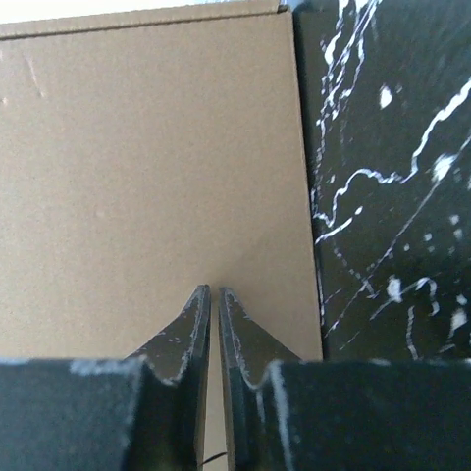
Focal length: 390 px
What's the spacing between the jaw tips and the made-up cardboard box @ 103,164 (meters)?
~0.061 meters
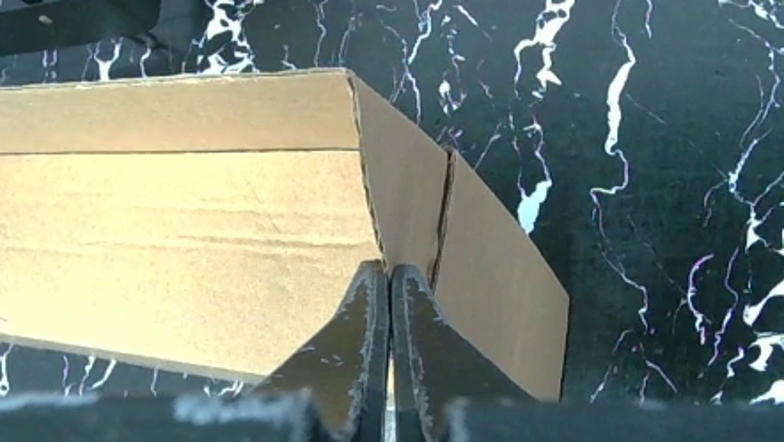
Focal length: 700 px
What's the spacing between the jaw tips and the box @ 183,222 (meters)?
~0.081 meters
